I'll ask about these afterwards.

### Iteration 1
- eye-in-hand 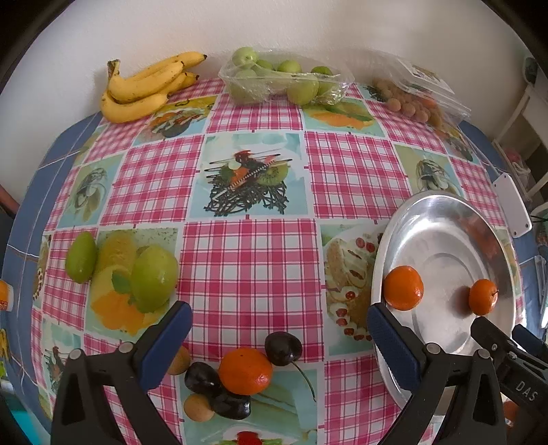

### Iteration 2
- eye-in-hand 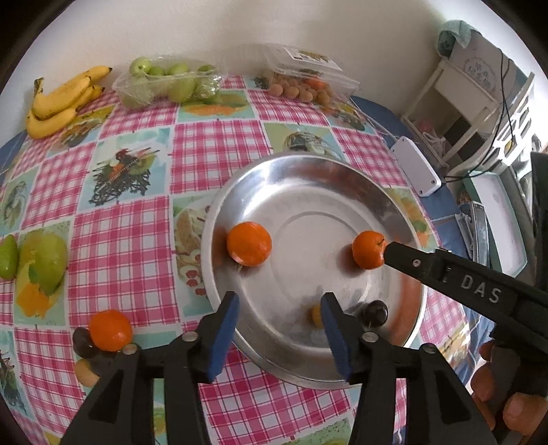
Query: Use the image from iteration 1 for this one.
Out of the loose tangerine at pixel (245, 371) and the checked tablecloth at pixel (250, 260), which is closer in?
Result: the loose tangerine
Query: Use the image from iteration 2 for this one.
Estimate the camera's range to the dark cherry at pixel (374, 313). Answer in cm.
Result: about 18.0 cm
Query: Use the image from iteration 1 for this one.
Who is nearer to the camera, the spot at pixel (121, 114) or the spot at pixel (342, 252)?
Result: the spot at pixel (342, 252)
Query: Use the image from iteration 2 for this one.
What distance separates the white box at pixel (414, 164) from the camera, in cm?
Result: about 31.1 cm
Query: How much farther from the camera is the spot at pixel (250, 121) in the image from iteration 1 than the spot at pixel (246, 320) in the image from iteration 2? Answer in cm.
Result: 9.0 cm
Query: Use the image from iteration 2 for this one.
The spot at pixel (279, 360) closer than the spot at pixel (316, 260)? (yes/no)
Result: yes
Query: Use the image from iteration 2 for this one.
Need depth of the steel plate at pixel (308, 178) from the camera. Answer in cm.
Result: about 23.5 cm
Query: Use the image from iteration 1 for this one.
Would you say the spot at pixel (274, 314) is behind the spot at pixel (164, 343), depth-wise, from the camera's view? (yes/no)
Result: yes
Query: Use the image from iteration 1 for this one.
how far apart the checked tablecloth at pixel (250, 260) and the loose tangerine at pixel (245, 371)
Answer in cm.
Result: about 9.1 cm
